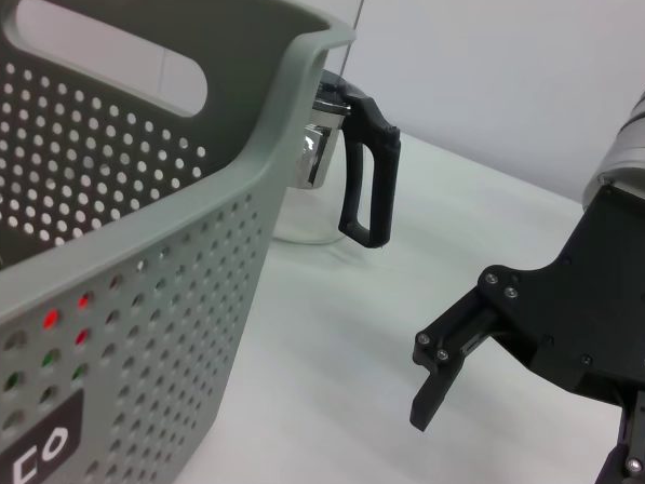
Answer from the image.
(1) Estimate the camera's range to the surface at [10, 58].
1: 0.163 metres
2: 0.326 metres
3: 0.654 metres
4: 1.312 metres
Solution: 2
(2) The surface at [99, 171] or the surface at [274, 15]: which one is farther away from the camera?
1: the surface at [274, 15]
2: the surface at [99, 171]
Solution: 2
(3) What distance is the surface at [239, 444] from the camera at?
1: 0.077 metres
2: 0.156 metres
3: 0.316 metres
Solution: 3
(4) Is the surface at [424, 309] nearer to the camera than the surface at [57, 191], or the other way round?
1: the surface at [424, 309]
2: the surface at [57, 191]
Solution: 2
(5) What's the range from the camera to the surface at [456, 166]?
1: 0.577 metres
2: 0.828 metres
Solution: 2
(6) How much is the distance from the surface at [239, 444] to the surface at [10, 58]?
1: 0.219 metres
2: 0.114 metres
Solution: 1
